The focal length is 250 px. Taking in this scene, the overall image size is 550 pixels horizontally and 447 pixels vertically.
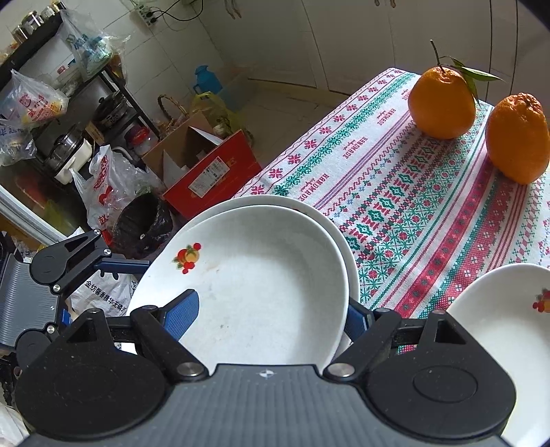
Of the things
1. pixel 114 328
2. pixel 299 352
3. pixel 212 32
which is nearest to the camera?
pixel 114 328

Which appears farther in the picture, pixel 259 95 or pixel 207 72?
pixel 259 95

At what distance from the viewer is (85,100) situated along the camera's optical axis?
1.036 metres

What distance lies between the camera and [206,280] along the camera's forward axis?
183mm

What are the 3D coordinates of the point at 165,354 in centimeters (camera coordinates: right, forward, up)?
(-2.8, 6.1, -3.3)

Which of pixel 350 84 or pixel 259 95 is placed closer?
pixel 350 84

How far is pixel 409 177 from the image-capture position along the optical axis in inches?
8.35

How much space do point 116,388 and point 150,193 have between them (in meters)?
0.922

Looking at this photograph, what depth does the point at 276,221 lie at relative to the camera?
0.174 m

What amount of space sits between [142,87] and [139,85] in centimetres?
2.5

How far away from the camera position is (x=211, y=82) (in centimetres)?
129.9

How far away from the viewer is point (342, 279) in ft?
0.417

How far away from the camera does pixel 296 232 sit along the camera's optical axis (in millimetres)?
165

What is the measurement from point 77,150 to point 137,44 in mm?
743

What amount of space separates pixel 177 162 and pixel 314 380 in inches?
40.06

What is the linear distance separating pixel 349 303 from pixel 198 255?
119mm

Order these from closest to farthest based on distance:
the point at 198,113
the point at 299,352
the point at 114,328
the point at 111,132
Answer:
the point at 114,328 → the point at 299,352 → the point at 198,113 → the point at 111,132

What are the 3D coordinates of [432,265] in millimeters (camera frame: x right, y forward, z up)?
(130, 170, -23)

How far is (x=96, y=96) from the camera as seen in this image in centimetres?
106.4

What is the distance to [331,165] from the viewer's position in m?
0.251

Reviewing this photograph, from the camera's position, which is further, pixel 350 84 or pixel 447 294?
pixel 350 84

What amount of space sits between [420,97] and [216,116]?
104.9 centimetres

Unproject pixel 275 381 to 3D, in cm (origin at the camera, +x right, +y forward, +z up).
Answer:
(0.2, 5.3, -3.4)
